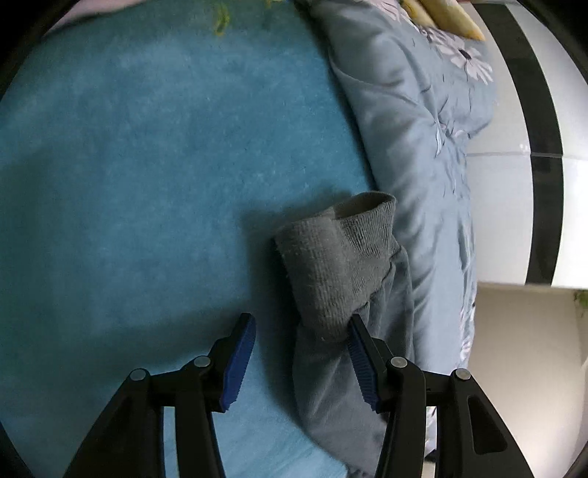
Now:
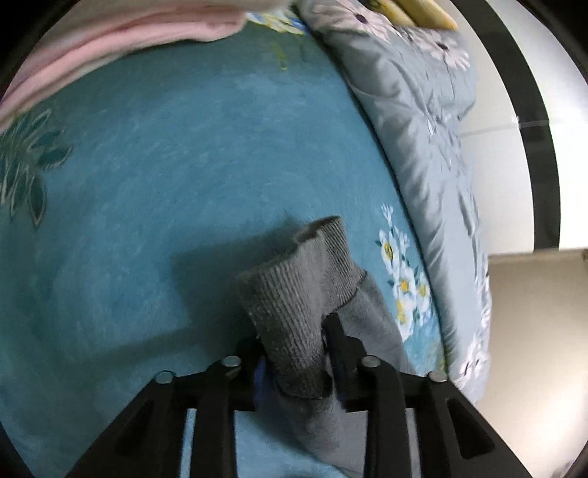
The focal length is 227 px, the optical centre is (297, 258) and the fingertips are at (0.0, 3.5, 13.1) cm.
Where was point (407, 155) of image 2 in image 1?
[400, 169]
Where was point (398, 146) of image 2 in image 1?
[389, 155]
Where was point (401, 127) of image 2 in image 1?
[398, 130]
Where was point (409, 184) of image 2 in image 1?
[398, 212]
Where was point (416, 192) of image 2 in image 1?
[404, 224]
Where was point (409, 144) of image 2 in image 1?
[406, 154]
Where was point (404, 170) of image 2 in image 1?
[393, 189]
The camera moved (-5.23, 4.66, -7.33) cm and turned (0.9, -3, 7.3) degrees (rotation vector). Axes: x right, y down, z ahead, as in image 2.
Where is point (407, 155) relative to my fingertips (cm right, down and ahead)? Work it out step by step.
Match in image 1: (400, 169)
Lens distortion: too large to triangulate
Depth ≈ 25.6 cm
Right of the camera ≈ 14.8 cm
Down from the camera ≈ -13.8 cm
From the fingertips = (right, down, depth) - fingertips = (14.8, -13.8, 25.6) - (0.0, 3.5, 13.1) = (14.8, -17.3, 12.5) cm
Is that point where the fingertips would close? no
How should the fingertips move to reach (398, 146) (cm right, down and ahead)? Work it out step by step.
Match in image 1: (389, 155)
Lens distortion: too large to triangulate
Depth ≈ 25.4 cm
Right of the camera ≈ 13.5 cm
Down from the camera ≈ -14.9 cm
From the fingertips = (right, down, depth) - fingertips = (13.5, -14.9, 25.4) - (0.0, 3.5, 13.1) = (13.5, -18.4, 12.3) cm
Is that point where the fingertips would close? no
